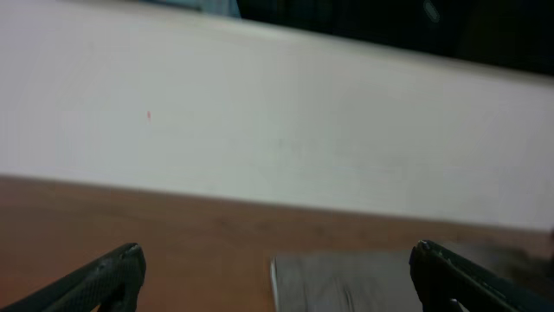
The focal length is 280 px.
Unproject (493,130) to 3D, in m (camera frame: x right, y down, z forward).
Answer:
(0.504, -0.062, 0.653)

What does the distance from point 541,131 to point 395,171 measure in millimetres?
371

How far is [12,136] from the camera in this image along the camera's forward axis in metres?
0.547

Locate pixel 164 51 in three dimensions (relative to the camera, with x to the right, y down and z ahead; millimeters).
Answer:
(-219, -200, 531)

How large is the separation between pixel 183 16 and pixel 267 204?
1.371 feet

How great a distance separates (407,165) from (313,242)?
11.88 inches

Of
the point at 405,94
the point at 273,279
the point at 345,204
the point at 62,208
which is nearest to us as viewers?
the point at 273,279

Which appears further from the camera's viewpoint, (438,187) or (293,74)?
(438,187)

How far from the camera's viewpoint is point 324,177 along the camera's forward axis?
640 millimetres

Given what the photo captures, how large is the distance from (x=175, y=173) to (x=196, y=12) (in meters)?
0.324

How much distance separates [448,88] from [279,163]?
406mm

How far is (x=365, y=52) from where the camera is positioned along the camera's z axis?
0.573m

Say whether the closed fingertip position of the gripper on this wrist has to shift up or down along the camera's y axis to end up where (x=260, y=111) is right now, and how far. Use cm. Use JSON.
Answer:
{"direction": "up", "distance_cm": 12.8}

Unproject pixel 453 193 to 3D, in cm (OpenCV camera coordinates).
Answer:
(43.1, 9.1, 69.1)

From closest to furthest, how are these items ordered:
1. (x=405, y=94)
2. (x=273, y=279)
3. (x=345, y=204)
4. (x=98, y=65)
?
(x=273, y=279) < (x=98, y=65) < (x=405, y=94) < (x=345, y=204)

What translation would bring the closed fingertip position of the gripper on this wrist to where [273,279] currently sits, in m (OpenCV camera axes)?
(-0.007, 0.148, 0.320)

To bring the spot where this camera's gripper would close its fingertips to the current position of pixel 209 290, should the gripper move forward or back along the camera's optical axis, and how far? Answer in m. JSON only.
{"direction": "forward", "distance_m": 0.279}

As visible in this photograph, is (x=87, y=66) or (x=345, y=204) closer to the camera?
(x=87, y=66)

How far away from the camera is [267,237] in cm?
51.6

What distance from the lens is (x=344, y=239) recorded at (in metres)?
0.554

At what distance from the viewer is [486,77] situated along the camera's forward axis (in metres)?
0.614

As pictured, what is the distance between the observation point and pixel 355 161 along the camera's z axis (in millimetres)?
637

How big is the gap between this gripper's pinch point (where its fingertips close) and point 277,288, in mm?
341

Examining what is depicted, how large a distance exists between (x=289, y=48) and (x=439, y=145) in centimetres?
40.9

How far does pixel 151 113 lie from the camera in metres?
0.561

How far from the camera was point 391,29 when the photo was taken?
585 millimetres

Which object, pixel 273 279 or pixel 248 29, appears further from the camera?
pixel 248 29
